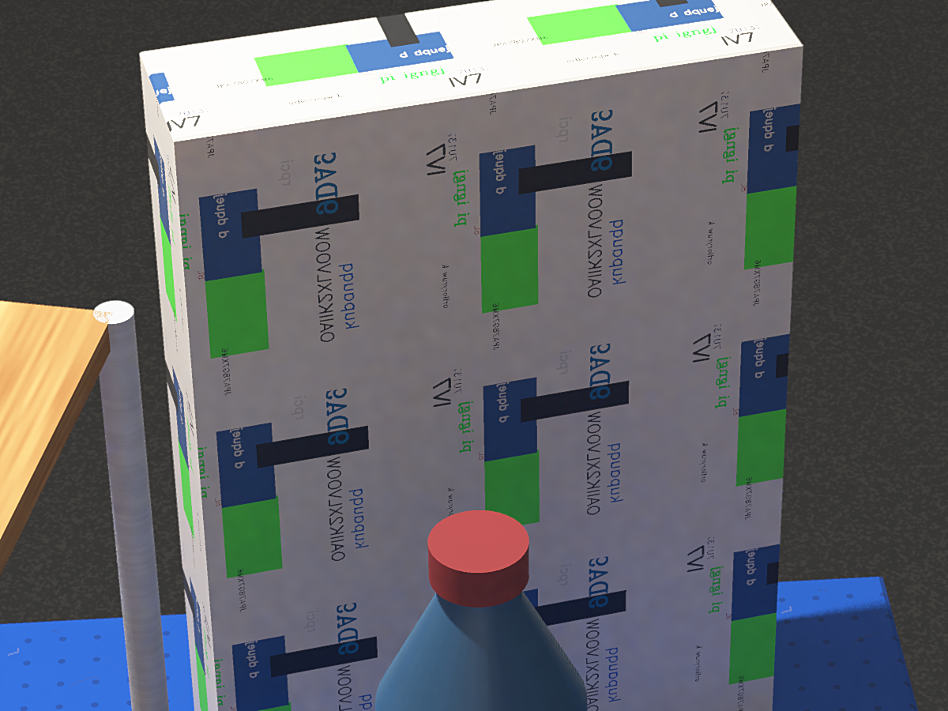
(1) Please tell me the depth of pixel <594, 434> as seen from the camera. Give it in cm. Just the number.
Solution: 113.5
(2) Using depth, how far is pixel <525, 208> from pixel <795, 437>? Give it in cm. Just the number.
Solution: 152.7
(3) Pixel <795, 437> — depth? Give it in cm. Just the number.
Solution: 258.1
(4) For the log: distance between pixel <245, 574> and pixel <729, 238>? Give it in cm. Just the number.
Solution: 19.8
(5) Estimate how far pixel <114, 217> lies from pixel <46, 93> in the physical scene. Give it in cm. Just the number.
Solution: 22.3
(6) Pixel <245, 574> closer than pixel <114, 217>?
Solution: yes
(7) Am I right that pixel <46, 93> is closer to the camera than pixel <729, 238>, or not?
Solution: no
